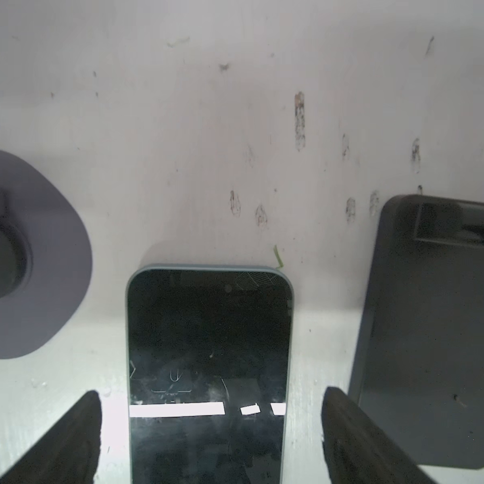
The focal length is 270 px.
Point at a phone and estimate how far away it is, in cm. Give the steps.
Position in the image: (209, 318)
Edges: (129, 375), (287, 375)
Size in the image = 287 - 129 = 158 px
True size ~ 7.4 cm
Depth = focal length * true size / size in the image = 270 * 7.4 / 158 = 12.6 cm
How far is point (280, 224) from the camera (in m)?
0.122
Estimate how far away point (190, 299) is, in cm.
12.1
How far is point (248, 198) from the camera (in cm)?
12.0
